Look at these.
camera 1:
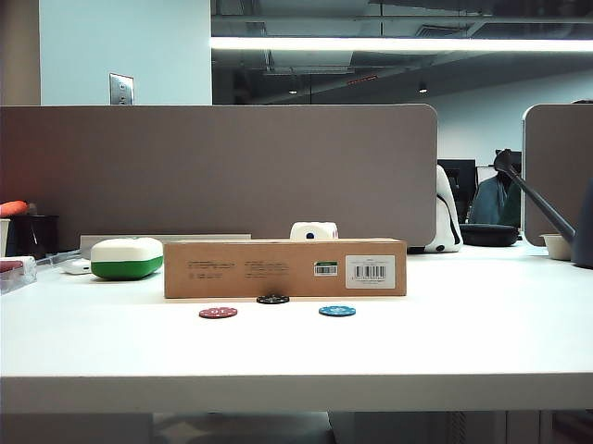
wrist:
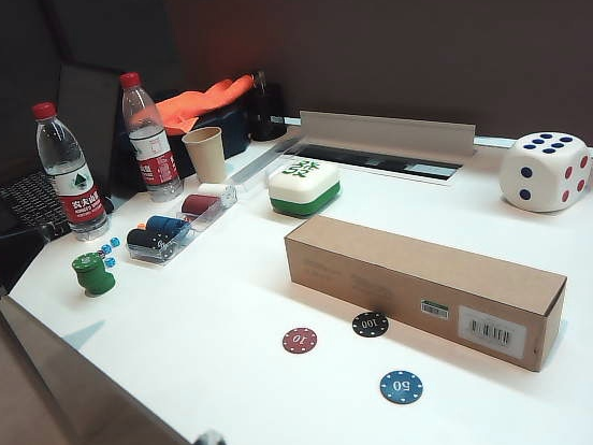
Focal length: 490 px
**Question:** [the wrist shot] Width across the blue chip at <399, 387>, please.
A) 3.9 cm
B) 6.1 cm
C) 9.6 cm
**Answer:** A

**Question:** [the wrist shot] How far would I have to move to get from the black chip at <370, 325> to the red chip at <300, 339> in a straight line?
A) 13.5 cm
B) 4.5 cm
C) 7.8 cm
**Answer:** C

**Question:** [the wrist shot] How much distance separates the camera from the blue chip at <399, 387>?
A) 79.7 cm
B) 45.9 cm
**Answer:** B

